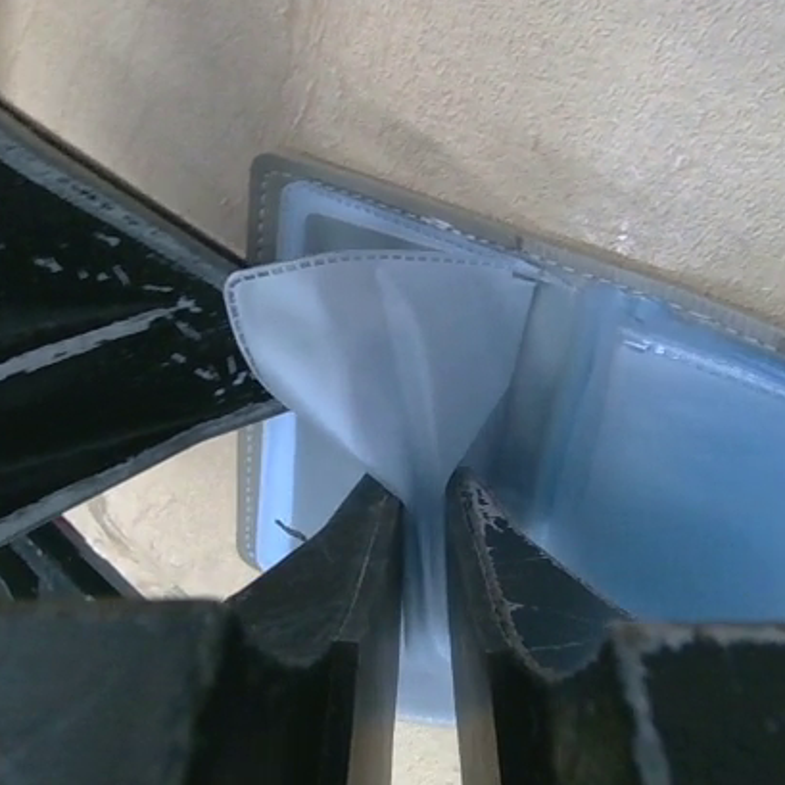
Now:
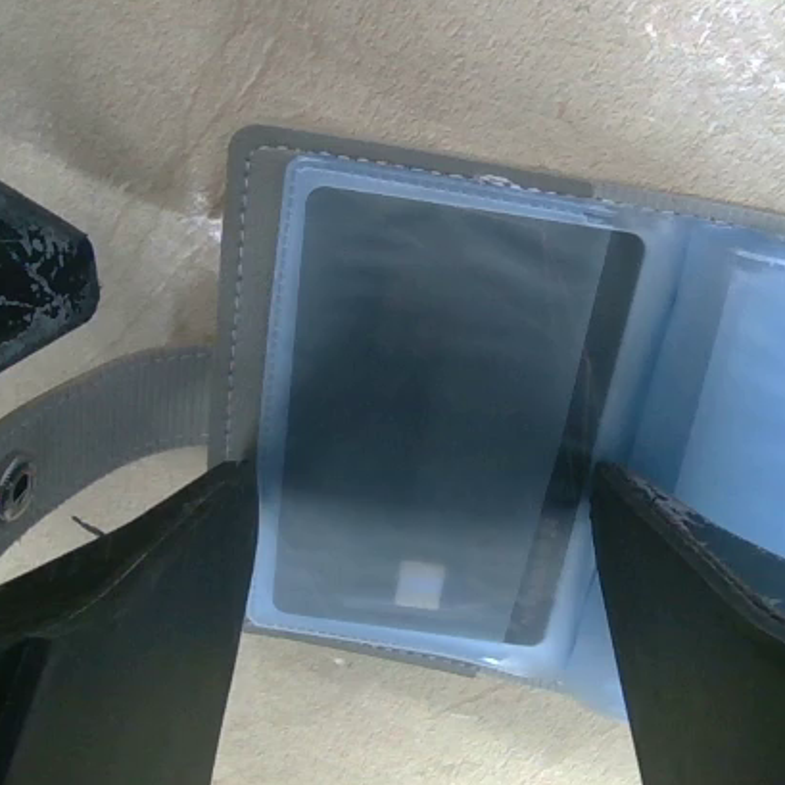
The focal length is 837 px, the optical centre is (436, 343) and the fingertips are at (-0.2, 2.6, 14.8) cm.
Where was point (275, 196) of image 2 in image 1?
[275, 213]
